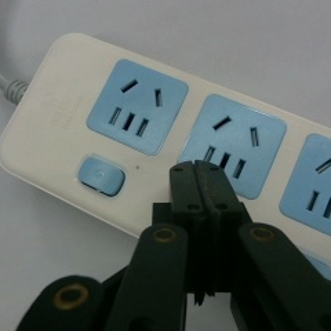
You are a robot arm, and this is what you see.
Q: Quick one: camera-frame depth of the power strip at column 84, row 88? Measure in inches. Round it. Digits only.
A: 5
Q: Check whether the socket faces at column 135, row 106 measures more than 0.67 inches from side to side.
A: Yes
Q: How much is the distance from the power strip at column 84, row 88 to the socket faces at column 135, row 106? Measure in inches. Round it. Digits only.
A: 1
